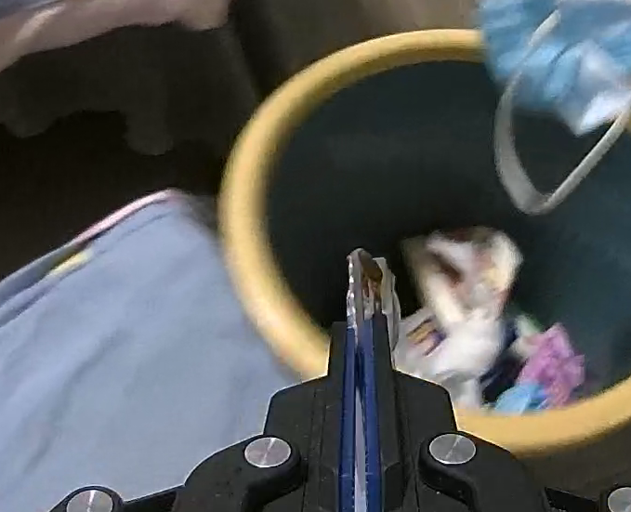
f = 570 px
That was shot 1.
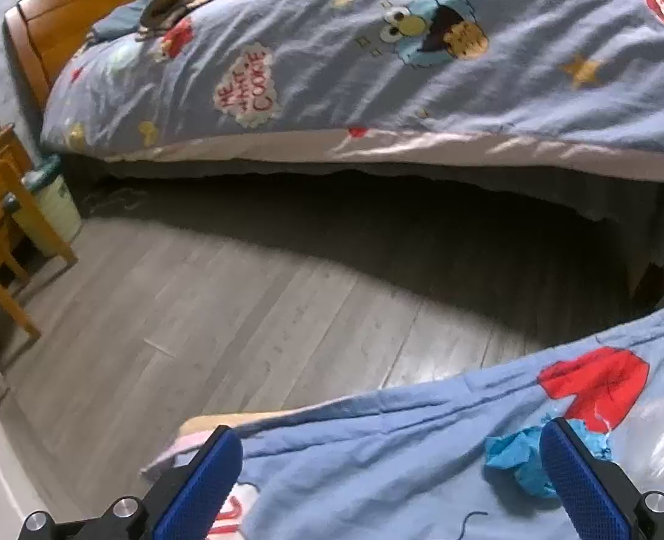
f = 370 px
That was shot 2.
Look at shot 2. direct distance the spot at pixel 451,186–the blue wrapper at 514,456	687 mm.
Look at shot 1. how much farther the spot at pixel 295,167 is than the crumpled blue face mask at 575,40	152 mm.
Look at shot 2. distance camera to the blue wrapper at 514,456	156 mm.
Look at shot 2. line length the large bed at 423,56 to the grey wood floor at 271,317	463 mm.
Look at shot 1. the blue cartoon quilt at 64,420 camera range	242 mm.
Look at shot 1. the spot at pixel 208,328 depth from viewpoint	261 mm.
